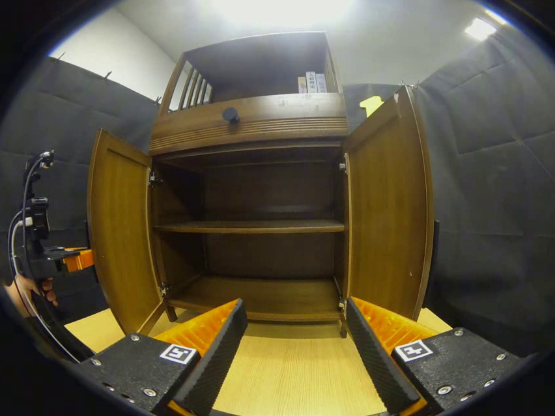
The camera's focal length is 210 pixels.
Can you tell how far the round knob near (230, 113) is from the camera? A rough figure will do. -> 443 mm.
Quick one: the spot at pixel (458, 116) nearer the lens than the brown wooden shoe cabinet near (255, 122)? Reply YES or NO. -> NO.
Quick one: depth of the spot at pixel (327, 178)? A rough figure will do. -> 769 mm.
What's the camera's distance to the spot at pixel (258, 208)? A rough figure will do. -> 809 mm.
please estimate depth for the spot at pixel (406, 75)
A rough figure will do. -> 1080 mm.
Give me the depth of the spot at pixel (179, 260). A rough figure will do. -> 639 mm.
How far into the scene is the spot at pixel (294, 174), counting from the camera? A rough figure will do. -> 785 mm.
